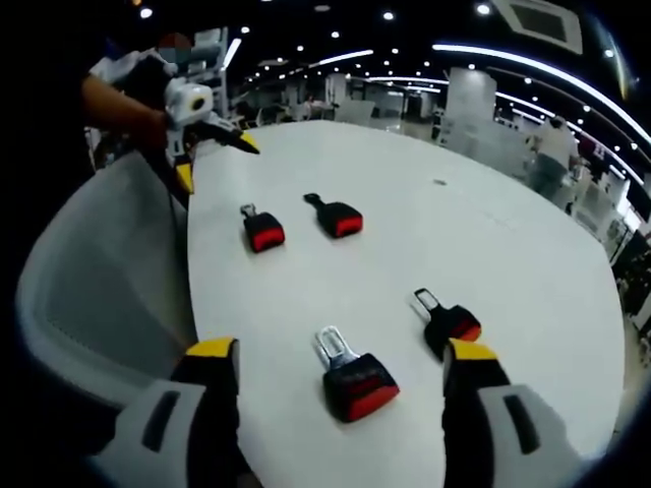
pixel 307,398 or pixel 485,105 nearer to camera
pixel 307,398
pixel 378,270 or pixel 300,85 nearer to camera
pixel 378,270
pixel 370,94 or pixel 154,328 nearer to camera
pixel 154,328
